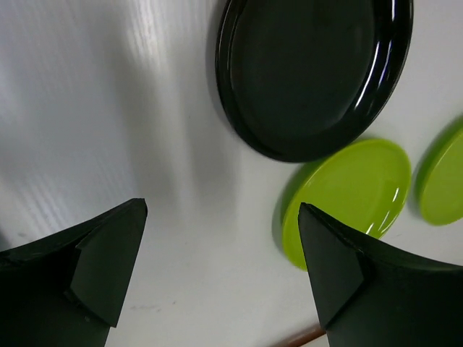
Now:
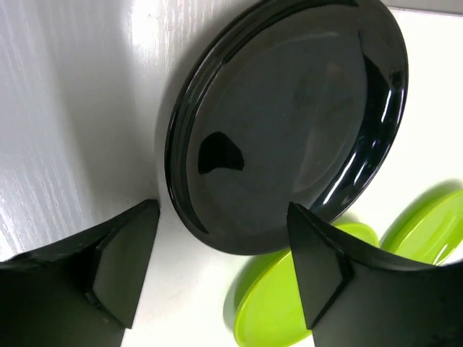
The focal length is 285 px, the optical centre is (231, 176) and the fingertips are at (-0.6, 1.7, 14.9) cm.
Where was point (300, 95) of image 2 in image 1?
[317, 17]
